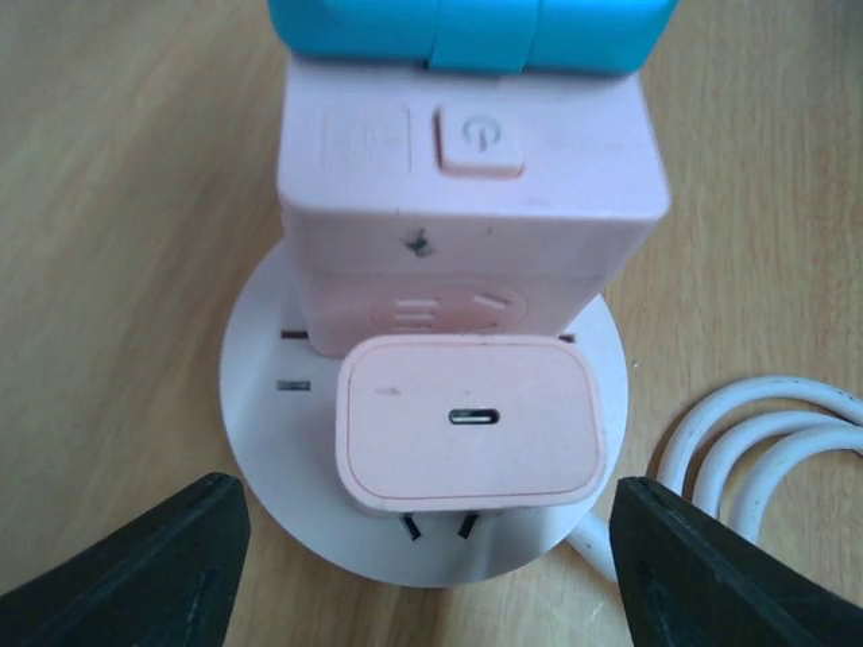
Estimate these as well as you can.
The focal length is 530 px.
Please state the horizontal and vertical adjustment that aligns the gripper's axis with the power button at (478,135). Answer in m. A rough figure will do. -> Right 0.01 metres, then up 0.06 metres.
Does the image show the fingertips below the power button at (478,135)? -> Yes.
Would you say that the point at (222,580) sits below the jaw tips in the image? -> Yes.
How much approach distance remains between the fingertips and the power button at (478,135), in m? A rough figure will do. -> 0.01 metres.
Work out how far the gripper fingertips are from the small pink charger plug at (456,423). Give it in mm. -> 23 millimetres.
